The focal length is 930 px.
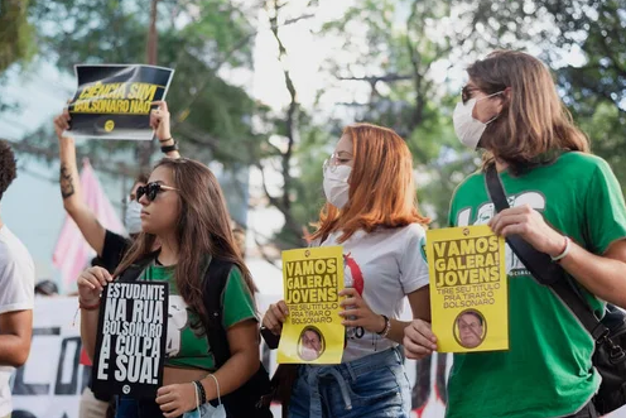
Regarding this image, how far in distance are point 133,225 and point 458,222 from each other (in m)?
2.42

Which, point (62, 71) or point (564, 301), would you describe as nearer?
point (564, 301)

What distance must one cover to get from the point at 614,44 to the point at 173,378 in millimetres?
7910

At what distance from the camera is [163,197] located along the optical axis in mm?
3588

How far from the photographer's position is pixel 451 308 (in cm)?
270

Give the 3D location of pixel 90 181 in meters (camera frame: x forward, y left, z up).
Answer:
(11.09, 2.65, 0.33)

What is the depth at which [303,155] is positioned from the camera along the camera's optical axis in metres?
28.5

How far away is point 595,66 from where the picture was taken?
402 inches

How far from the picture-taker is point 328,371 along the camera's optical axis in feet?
10.8

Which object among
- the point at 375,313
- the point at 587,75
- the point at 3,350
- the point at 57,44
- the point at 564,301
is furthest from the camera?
the point at 57,44

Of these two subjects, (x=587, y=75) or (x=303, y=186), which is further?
(x=303, y=186)

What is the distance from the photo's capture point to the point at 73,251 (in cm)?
1131

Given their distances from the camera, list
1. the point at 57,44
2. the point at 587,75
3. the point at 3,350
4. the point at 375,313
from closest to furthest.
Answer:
the point at 375,313 → the point at 3,350 → the point at 587,75 → the point at 57,44

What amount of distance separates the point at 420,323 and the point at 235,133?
59.6 ft

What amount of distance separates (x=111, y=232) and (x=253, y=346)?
154cm

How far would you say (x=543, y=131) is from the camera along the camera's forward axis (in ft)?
9.18

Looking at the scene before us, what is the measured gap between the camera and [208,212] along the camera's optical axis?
3.62m

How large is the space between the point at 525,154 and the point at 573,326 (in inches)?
20.6

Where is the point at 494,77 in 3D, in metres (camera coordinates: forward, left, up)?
(2.90, -0.56, 0.41)

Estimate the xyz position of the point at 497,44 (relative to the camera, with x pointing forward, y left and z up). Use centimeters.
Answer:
(1330, -263, 233)

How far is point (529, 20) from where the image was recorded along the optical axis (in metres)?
12.1

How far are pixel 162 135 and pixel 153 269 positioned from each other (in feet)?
3.69

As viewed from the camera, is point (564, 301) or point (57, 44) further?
point (57, 44)
